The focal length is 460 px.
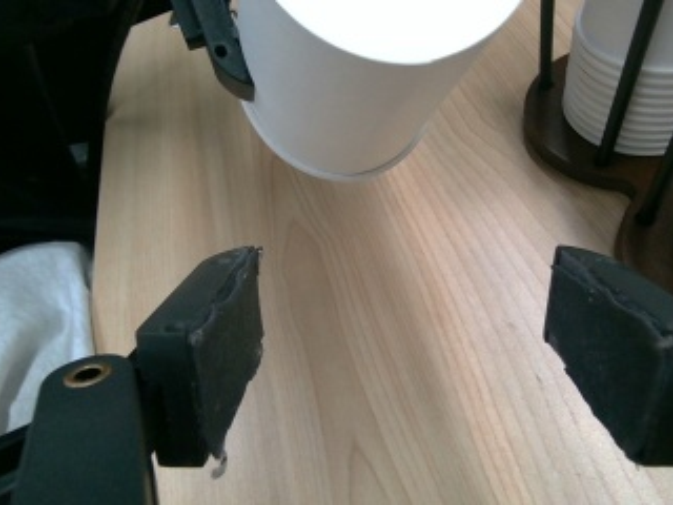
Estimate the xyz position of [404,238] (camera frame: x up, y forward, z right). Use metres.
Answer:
(0.007, 0.236, 0.036)

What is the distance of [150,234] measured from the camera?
0.29m

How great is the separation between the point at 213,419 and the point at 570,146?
22.1 centimetres

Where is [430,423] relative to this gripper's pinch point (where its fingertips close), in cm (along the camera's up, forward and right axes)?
(-6.2, 7.2, 2.2)

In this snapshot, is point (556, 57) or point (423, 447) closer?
point (423, 447)

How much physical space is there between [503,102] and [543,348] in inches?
6.13

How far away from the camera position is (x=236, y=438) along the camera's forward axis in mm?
203

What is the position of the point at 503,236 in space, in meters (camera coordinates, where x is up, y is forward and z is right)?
(0.008, 0.220, 0.083)

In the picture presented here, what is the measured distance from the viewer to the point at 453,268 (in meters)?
0.22

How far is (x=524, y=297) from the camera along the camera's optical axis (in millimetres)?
201

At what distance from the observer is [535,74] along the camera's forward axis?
0.902 ft

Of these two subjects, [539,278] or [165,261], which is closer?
[539,278]

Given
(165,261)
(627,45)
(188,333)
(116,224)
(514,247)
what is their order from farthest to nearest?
1. (116,224)
2. (165,261)
3. (514,247)
4. (627,45)
5. (188,333)

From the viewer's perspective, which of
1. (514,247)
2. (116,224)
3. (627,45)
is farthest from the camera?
(116,224)

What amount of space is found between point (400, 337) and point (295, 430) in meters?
0.06

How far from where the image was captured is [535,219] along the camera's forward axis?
0.722ft

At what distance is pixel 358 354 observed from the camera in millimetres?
209

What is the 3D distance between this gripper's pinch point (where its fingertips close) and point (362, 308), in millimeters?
111

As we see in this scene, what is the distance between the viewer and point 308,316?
22.6 centimetres

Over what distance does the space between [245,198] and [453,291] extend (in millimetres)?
141

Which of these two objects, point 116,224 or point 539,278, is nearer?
point 539,278

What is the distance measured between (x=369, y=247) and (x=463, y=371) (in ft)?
0.26

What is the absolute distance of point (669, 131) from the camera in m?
0.19

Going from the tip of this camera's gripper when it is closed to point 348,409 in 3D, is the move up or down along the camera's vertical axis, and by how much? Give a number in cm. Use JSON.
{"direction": "down", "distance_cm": 5.9}

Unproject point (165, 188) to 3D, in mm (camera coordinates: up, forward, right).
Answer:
(42, 308, -112)

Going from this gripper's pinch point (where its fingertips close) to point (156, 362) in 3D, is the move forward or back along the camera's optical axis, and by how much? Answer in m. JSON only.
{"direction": "back", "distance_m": 0.044}

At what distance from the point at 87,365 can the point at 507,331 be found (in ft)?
0.55
